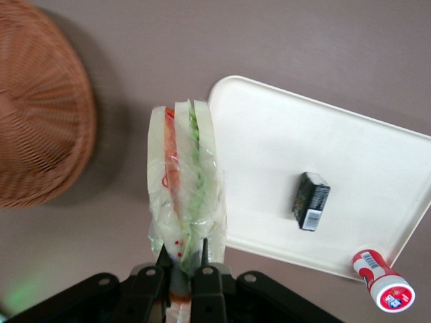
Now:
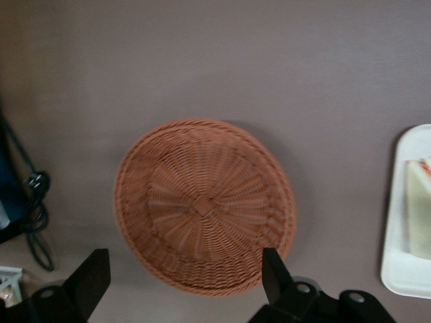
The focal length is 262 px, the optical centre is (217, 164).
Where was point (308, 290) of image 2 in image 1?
on the gripper
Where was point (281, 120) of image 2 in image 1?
[109, 29]
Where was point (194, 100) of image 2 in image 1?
out of view
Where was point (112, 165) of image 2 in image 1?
out of view
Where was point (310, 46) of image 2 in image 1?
out of view
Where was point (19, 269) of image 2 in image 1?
out of view
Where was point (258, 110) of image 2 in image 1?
[85, 8]
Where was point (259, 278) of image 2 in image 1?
[49, 194]
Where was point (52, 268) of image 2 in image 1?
out of view
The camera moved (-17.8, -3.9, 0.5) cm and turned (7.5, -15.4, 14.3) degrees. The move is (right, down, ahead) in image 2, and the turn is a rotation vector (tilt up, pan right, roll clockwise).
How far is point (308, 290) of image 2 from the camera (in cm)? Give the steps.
Match in image 1: it moves with the camera, so can't triangulate
Depth ≈ 10.2 cm
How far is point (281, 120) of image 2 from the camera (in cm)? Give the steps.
Match in image 1: (109, 29)
Lens distortion: small
With the camera's turn undone = (109, 29) rotated by (-7.5, 15.4, -14.3) degrees = (166, 97)
Parallax in x = 166 - 281 = -115 px
Pixels from centre = 166 - 217 = -51 px
Depth = (focal length × move right - pixels from centre × move ahead) / parallax = (262 × (-17.8) - (-51) × 0.5) / (-115) = (-4663.6 - (-25.5)) / (-115) = -4638.1 / (-115) = 40.3 cm
